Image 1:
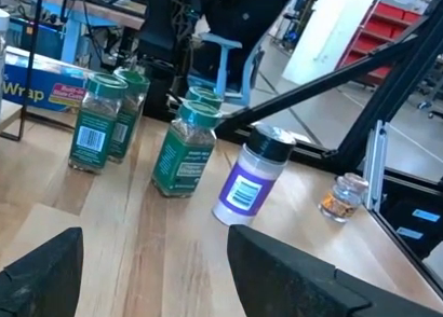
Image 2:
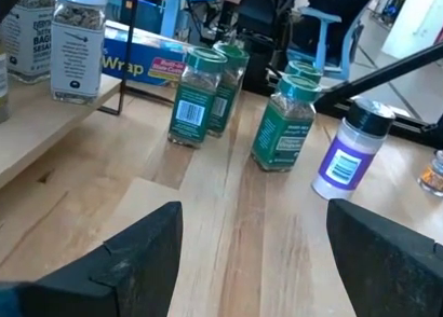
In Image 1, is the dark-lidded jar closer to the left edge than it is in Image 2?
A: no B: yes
B
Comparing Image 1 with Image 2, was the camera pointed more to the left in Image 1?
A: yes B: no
B
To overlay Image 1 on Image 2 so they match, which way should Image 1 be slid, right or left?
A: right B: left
A
